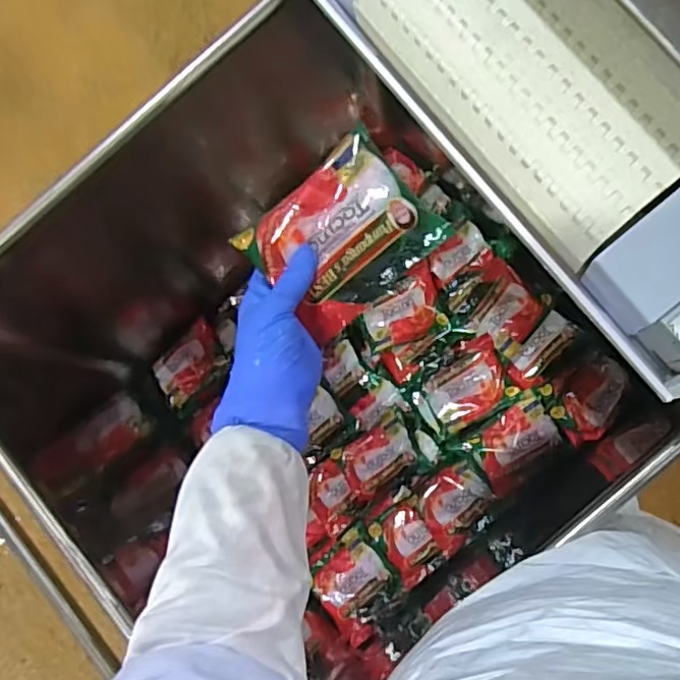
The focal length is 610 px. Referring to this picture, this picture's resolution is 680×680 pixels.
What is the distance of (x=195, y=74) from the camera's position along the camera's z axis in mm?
729

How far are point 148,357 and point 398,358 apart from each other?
45.9cm

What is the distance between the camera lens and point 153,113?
0.735 meters

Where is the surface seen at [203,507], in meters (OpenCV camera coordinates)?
(-0.088, 0.111, 0.408)

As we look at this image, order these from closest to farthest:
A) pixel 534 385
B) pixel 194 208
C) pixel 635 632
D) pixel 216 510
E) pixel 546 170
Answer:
pixel 635 632
pixel 216 510
pixel 546 170
pixel 534 385
pixel 194 208

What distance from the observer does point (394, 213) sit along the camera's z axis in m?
0.489

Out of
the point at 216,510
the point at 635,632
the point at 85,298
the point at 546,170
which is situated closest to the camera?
the point at 635,632

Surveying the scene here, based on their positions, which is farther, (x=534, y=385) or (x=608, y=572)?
(x=534, y=385)

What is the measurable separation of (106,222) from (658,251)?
0.919 m

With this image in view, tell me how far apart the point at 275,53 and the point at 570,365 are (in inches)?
28.50

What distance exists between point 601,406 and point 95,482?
0.878 m

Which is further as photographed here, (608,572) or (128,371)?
(128,371)

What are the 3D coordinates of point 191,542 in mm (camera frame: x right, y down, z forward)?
(-93, 129, 394)

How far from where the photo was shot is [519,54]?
0.472m

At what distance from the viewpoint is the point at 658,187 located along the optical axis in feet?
1.427

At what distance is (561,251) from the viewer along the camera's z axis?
494mm

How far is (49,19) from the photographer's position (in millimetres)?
1701

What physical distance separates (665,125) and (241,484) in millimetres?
396

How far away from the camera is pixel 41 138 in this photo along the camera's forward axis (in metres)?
1.656

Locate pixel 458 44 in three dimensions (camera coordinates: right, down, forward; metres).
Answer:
(0.095, -0.230, 0.493)

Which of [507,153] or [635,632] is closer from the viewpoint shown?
[635,632]

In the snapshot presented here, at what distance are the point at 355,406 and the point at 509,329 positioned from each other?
0.966 ft

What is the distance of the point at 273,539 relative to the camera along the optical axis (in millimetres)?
401
